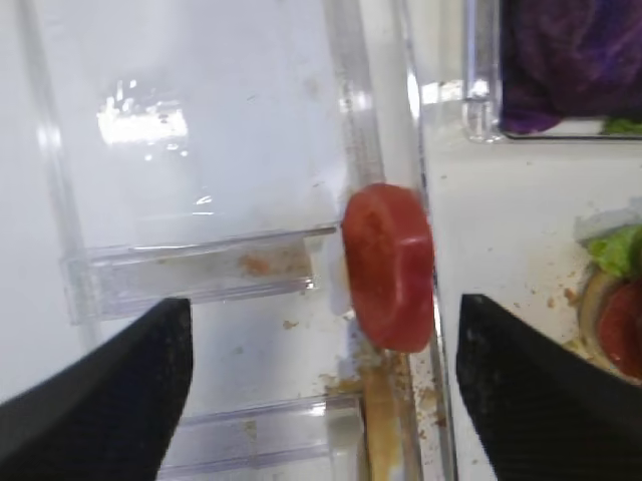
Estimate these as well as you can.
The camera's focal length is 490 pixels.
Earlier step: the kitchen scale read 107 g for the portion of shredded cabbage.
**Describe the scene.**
Two dark gripper fingers reach in from the bottom toward a red slice that looks like tomato, resting by the edge of clear containers on a pale surface. Something dark purple and leafy sits in a clear container at the top right. At the right edge is a round item with green leafy bits and a red center.

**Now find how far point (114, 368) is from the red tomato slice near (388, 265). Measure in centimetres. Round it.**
16

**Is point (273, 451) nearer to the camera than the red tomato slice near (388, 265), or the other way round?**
red tomato slice near (388, 265)

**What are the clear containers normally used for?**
They are normally used for holding and separating food or other items.

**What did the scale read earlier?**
107 g

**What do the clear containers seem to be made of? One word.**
Plastic

